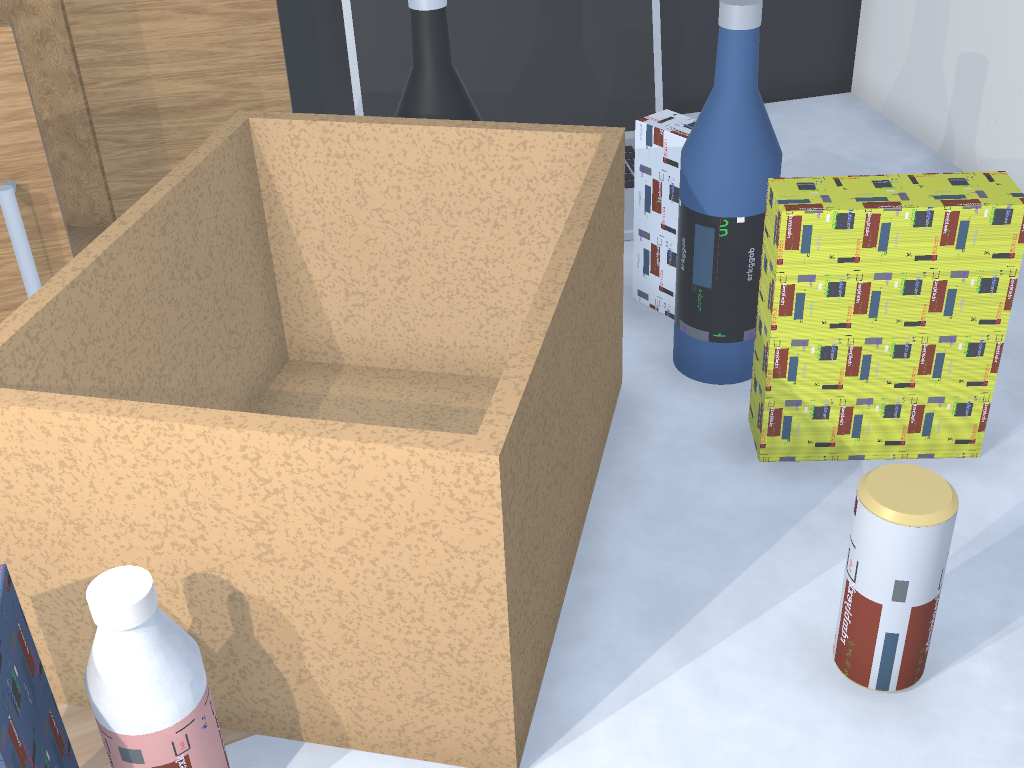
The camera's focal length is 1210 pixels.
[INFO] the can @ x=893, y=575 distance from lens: 65.4 cm
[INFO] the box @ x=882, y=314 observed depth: 82.5 cm
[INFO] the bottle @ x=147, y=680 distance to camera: 56.2 cm
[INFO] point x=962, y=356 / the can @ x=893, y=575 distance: 24.9 cm
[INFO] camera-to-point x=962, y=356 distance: 84.2 cm
